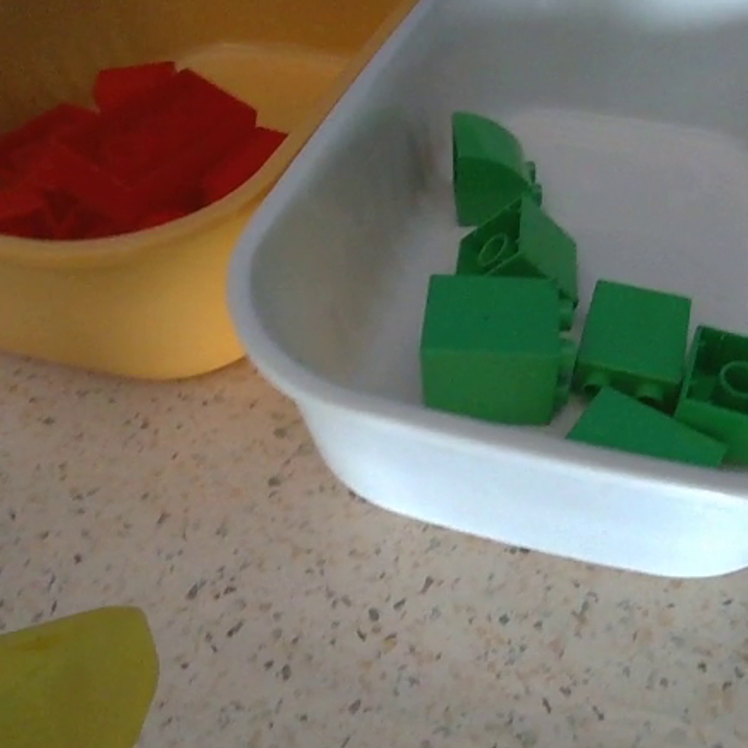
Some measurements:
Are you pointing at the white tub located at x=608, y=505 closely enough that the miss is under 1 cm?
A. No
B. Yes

A.

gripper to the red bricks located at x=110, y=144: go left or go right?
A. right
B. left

B.

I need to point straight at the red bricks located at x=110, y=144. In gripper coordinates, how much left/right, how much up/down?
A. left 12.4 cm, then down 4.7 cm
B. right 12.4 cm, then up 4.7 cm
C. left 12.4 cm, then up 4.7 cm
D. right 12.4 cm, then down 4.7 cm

C.

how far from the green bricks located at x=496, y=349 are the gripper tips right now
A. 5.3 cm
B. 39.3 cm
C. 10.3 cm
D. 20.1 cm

C.

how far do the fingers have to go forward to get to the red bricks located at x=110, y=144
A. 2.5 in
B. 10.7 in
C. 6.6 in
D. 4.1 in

C.

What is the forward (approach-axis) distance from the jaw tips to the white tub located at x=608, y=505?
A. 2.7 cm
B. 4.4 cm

B.

